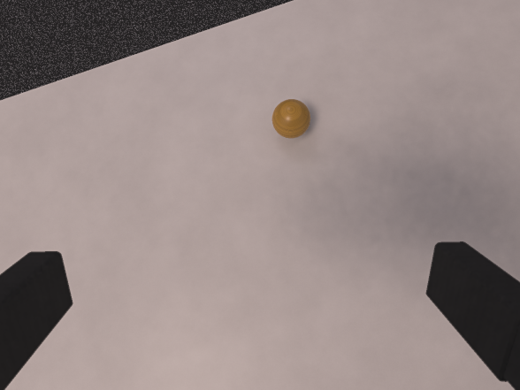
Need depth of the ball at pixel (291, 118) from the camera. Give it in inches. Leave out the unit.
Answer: 12.1
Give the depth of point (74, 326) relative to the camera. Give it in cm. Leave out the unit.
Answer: 32.1
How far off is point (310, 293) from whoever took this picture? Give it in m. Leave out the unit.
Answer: 0.305
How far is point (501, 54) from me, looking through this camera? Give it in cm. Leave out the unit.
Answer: 34.0
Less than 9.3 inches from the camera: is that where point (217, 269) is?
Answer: Nope
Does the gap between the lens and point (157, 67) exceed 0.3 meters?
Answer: Yep
